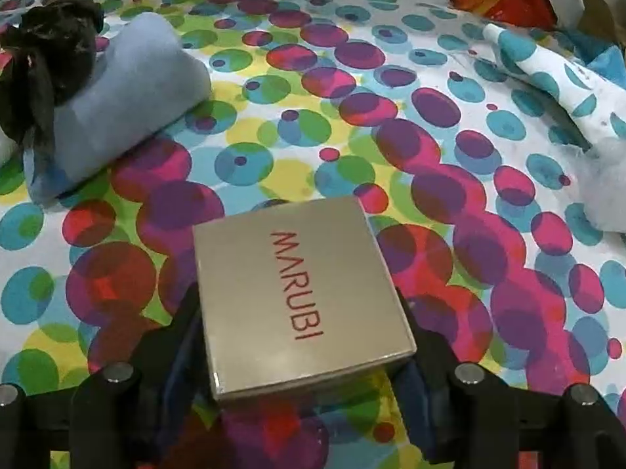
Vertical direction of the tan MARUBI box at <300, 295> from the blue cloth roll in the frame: down
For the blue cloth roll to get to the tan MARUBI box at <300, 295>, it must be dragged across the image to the right.
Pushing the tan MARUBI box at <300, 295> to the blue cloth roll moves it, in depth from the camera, farther
